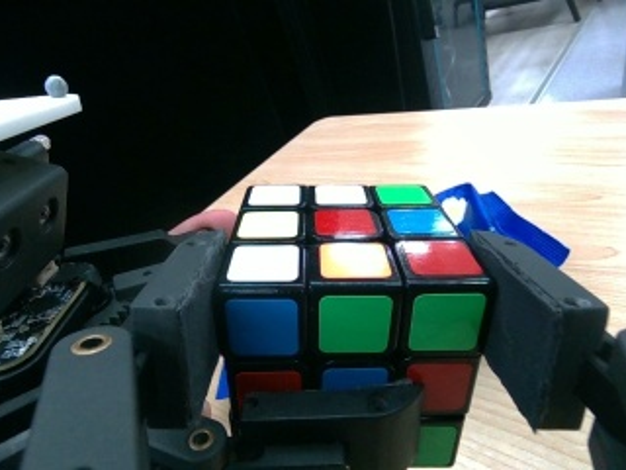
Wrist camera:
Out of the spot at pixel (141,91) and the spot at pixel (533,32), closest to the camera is the spot at pixel (141,91).
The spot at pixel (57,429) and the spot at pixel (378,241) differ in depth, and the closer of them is the spot at pixel (57,429).
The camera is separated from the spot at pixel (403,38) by 1318 millimeters.
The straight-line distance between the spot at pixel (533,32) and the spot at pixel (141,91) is 2677 millimeters.
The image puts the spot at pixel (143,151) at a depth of 1042 millimeters.
